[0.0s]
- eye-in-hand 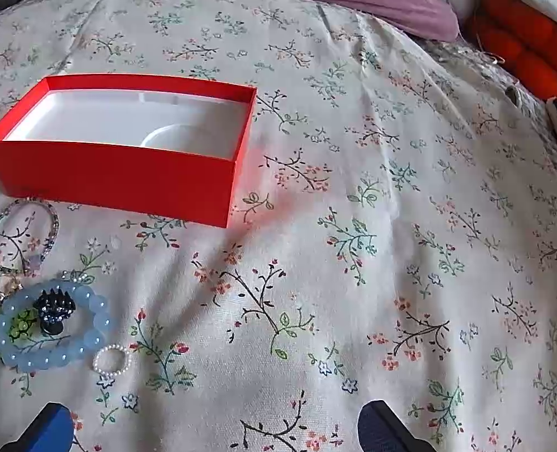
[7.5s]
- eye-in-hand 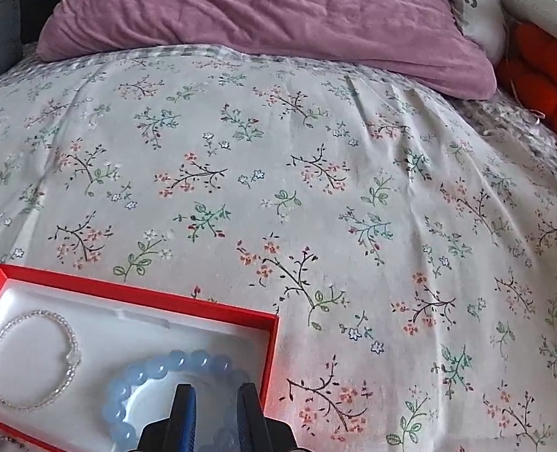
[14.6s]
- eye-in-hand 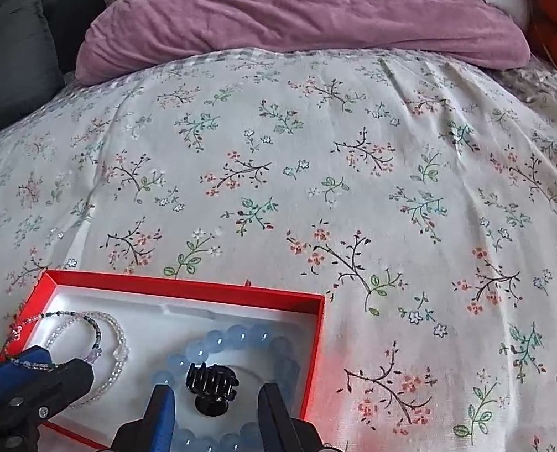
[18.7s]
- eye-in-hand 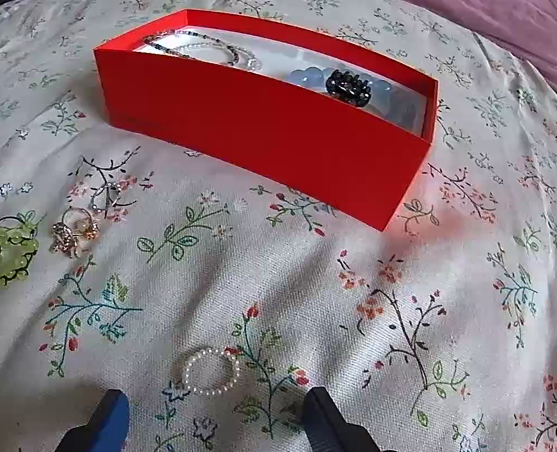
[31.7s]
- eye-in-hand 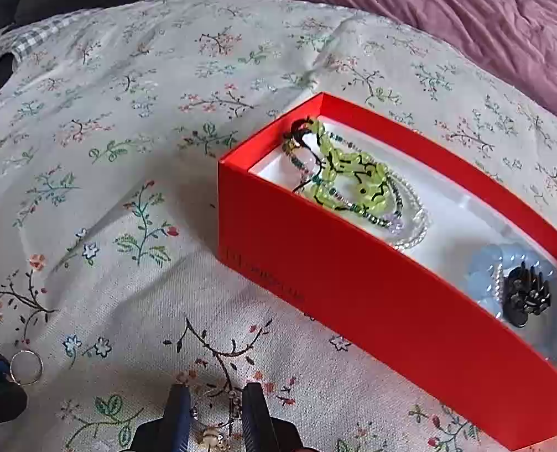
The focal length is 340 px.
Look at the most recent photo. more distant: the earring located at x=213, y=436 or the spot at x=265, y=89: spot at x=265, y=89
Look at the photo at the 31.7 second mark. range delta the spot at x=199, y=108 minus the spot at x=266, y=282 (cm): 10
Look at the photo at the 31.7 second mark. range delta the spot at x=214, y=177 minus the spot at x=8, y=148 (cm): -3
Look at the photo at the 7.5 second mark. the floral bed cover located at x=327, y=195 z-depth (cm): 29
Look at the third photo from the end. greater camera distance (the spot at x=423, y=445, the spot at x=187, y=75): spot at x=187, y=75
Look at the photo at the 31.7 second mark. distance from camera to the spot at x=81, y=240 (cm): 15
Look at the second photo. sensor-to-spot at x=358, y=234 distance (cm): 27
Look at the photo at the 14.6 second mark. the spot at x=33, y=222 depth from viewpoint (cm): 30
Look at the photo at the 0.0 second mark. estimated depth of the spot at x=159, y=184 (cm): 19
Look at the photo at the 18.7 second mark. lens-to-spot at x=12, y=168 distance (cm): 16
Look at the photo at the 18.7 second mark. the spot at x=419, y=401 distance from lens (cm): 11
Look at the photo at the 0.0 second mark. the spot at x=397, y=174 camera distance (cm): 29
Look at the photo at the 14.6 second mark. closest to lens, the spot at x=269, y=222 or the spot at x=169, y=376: spot at x=169, y=376
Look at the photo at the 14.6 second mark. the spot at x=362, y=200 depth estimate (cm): 26
